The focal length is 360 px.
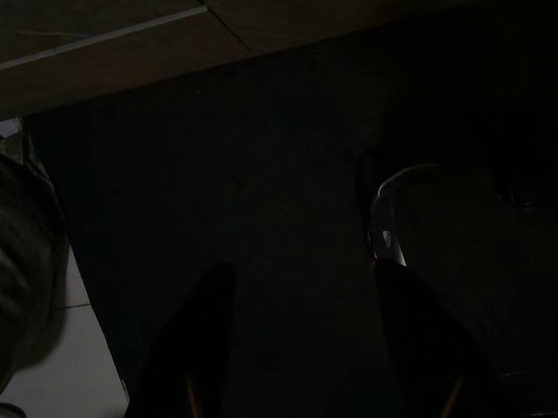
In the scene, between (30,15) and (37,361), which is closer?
(30,15)

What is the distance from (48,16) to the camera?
24.9cm

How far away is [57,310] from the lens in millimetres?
695

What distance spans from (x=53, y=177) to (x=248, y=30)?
0.479 meters

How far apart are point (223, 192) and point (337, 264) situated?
0.237m

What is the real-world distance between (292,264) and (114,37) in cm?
44.4

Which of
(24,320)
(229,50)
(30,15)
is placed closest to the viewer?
(30,15)

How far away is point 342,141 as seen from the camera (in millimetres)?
575

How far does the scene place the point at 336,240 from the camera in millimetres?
618

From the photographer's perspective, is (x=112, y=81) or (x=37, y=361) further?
(x=37, y=361)

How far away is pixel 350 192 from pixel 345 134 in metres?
0.095

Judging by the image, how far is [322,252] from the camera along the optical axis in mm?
627

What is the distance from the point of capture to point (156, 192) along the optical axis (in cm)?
63.3

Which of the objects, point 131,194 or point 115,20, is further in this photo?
point 131,194

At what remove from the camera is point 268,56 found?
21.77 inches

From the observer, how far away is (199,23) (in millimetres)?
330

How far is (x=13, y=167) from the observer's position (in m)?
0.587

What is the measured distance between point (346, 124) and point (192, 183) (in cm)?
28.0

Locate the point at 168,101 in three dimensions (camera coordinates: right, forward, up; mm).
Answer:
(-185, 588, 176)

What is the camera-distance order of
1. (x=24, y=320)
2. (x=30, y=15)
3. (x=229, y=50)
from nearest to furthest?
(x=30, y=15)
(x=229, y=50)
(x=24, y=320)

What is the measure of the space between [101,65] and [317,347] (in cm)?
57.5

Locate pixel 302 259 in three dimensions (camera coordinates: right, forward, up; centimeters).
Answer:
(3.8, 63.4, -9.2)

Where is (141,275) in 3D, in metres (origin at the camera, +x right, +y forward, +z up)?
(-0.264, 0.675, -0.130)
